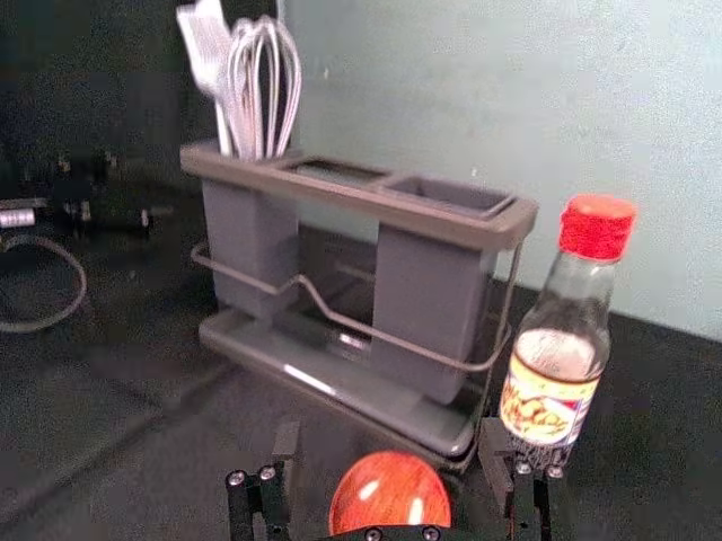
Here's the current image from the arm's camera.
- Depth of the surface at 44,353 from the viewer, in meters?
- I'd estimate 0.357 m.
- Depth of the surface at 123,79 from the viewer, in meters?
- I'd estimate 0.757 m.
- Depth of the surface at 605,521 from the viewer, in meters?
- I'd estimate 0.257 m.
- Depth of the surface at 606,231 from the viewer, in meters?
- I'd estimate 0.198 m.
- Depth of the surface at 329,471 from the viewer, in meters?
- I'd estimate 0.275 m.
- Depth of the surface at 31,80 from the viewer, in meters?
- I'd estimate 0.674 m.
